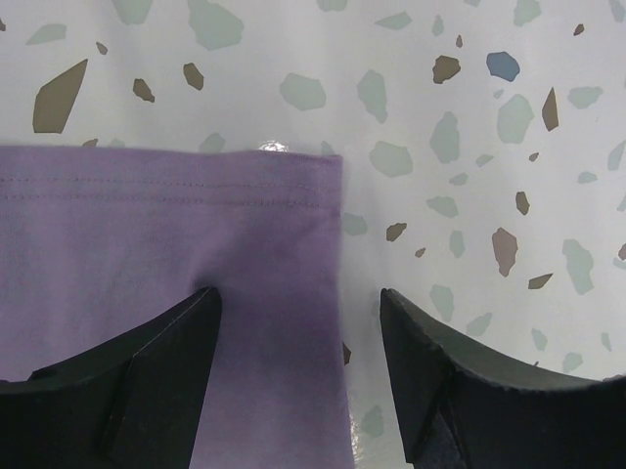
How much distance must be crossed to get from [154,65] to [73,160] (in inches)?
1.89

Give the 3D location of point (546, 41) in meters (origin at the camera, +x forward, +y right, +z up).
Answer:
(0.167, 0.100, 0.087)

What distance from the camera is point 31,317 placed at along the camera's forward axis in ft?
0.474

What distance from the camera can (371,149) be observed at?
0.159m

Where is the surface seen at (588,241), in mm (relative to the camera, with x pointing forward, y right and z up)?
(171, 122, -2)

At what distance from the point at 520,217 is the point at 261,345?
0.410 ft

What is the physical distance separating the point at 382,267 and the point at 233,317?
0.065 m

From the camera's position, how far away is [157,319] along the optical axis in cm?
11.2

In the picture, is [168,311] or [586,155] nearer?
[168,311]

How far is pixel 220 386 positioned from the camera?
15.4cm

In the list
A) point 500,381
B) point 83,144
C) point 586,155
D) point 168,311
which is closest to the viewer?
point 500,381

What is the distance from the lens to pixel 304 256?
0.156m

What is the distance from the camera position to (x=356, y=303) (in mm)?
160

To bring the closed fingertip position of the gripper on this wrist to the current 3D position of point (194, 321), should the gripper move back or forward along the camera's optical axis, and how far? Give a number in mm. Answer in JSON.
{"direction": "back", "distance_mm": 27}

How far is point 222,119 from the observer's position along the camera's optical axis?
151mm

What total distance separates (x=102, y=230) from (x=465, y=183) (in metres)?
0.149

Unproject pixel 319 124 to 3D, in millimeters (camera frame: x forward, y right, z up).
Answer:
(156, 0, 46)

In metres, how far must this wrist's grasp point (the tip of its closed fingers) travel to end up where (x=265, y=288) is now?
0.016

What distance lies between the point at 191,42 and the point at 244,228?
0.076 metres

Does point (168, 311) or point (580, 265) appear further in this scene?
point (580, 265)

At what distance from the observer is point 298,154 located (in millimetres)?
155

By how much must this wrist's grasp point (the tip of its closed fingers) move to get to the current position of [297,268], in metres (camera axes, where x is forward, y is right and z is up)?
(0.008, -0.001, 0.012)

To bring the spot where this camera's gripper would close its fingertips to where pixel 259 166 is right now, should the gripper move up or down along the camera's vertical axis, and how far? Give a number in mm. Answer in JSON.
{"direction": "up", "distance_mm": 53}

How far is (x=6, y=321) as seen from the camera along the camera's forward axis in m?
0.144

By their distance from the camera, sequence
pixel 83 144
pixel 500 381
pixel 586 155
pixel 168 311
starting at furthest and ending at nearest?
pixel 586 155 → pixel 83 144 → pixel 168 311 → pixel 500 381

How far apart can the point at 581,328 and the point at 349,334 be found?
0.108 metres
